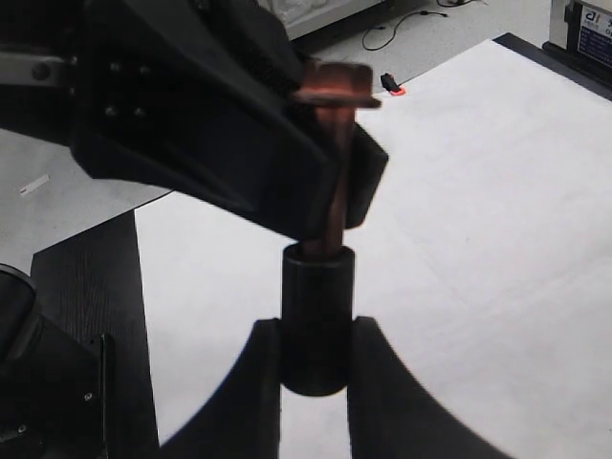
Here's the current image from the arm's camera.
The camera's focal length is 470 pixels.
- Please determine whether point (x=168, y=384) is closer to the camera than the black cylindrical sleeve at (x=316, y=306). (yes/no)
- No
- Camera distance of point (x=74, y=328)? Round it. Tell me briefly.
- Seen from the camera, point (x=74, y=328) lies at a depth of 23 inches.
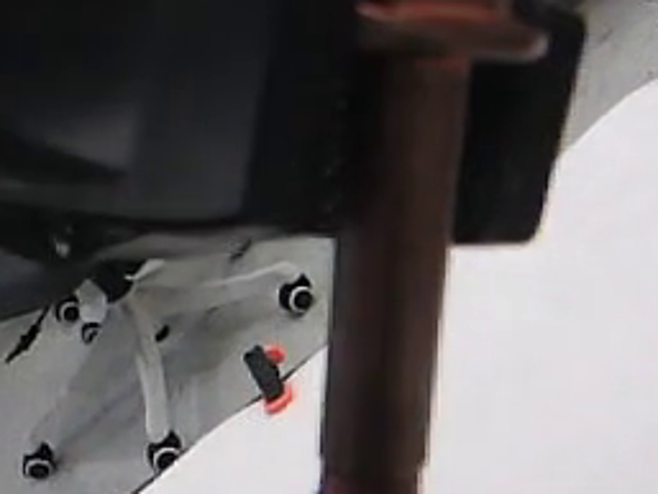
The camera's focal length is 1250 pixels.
- Please determine whether point (x=65, y=305) is closer to the camera than the copper bolt at (x=395, y=257). (yes/no)
- No
- Camera distance of point (x=47, y=39)? Round it. Tell me briefly.
- Seen from the camera, point (x=47, y=39) lies at a depth of 4 inches.
